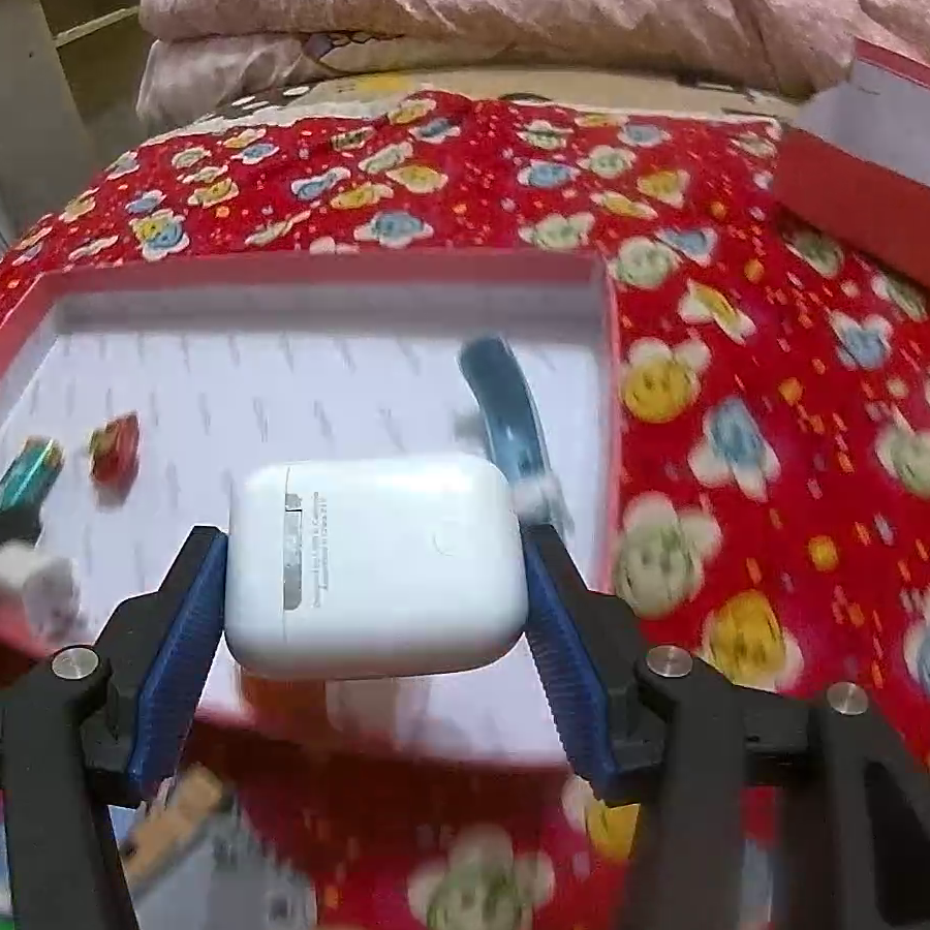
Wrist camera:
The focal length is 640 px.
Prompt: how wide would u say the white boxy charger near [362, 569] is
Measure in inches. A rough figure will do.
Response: I'd estimate 2 inches.

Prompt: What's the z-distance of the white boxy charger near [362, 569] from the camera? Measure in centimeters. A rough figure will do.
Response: Depth: 11 centimeters.

